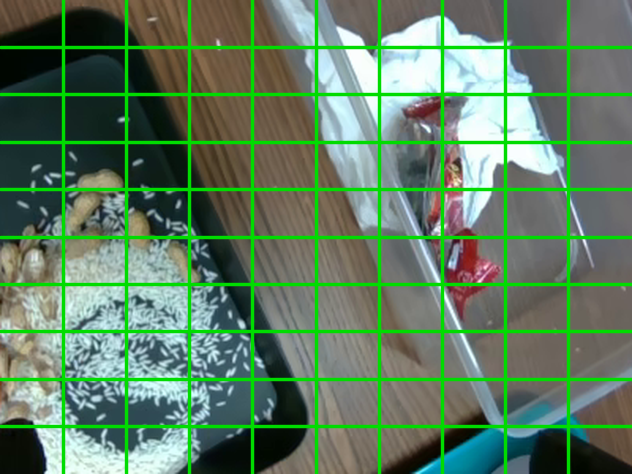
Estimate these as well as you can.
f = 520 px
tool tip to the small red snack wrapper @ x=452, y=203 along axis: 22.7 centimetres
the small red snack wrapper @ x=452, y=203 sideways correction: 10.0 centimetres right
